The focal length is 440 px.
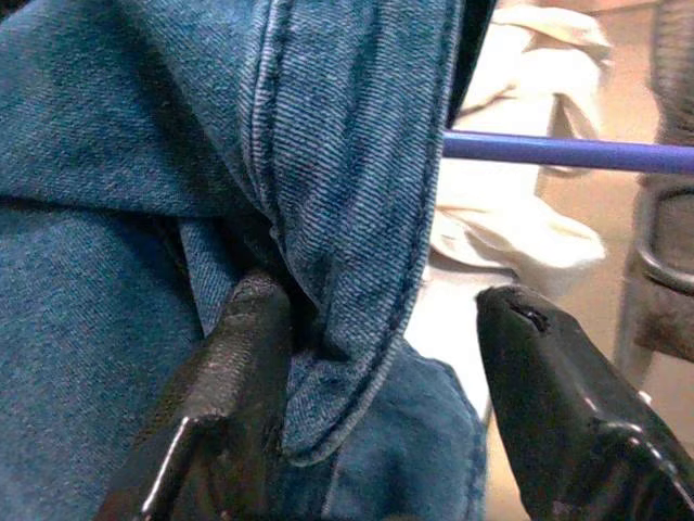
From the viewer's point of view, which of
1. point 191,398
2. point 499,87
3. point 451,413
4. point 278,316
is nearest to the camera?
point 191,398

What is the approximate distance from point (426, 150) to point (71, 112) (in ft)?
0.24

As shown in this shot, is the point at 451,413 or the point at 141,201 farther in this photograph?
the point at 451,413

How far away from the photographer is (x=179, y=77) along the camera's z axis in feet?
0.25

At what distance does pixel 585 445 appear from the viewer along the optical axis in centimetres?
6.0

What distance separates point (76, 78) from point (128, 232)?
0.112 feet

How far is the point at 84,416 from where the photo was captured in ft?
0.30

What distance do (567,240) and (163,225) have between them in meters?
0.23

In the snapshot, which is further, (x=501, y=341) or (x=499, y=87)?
(x=499, y=87)

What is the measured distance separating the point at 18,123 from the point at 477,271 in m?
0.23

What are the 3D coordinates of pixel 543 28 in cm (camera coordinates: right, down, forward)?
(19.4, -22.9, 42.0)

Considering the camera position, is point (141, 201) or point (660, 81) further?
point (660, 81)

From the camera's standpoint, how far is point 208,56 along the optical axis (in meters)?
0.07

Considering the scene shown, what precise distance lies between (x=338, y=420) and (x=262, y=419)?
0.088 feet

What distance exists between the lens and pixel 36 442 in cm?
9.1

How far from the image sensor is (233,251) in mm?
101

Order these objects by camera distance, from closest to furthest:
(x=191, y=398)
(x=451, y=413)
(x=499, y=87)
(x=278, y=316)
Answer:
(x=191, y=398)
(x=278, y=316)
(x=451, y=413)
(x=499, y=87)

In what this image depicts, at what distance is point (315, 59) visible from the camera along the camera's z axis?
2.75 inches

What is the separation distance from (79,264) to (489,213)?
228 millimetres

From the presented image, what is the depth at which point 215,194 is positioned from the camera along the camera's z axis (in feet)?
0.31

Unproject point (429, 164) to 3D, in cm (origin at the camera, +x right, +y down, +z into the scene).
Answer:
(1.4, -1.7, 7.4)

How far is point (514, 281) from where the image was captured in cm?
25.6

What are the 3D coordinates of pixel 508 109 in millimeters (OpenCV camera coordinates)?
(149, -141, 396)
